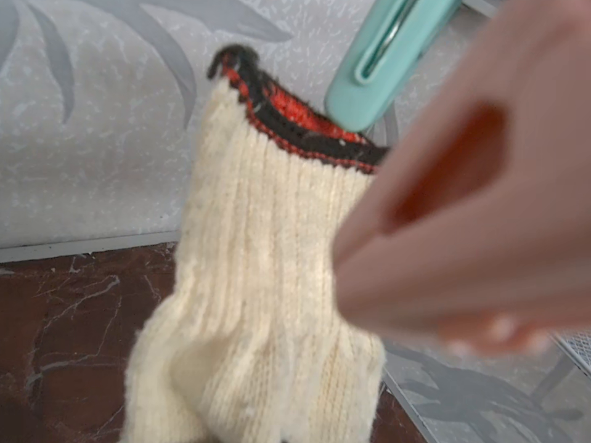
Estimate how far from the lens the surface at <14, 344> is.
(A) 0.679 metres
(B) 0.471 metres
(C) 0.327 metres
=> C
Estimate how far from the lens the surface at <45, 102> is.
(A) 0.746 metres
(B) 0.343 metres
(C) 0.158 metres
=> B
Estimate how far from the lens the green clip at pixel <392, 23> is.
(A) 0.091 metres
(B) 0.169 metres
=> A
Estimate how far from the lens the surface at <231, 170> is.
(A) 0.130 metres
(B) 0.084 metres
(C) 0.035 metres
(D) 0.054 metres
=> B
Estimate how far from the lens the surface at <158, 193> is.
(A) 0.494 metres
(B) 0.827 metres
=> A
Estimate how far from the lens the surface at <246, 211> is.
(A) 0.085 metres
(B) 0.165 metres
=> A
